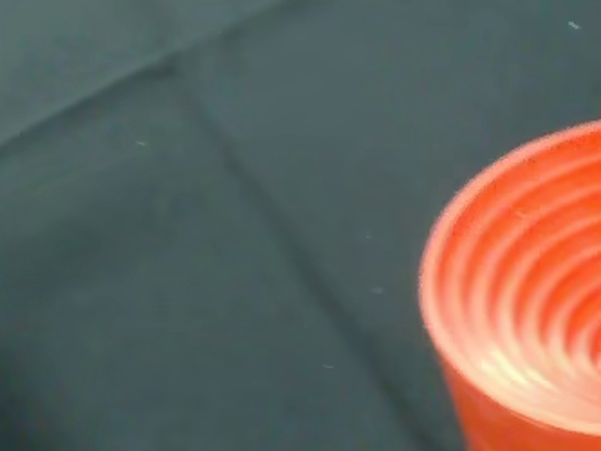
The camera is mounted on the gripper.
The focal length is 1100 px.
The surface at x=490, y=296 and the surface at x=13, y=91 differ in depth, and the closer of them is the surface at x=490, y=296.
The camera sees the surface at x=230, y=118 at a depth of 0.42 m.
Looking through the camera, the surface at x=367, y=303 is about 0.32 m away.
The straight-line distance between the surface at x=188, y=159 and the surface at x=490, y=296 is 0.18 m.
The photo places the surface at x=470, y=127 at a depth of 0.37 m.
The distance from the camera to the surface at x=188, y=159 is 0.40 m.
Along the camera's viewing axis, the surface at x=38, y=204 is 0.41 m out.
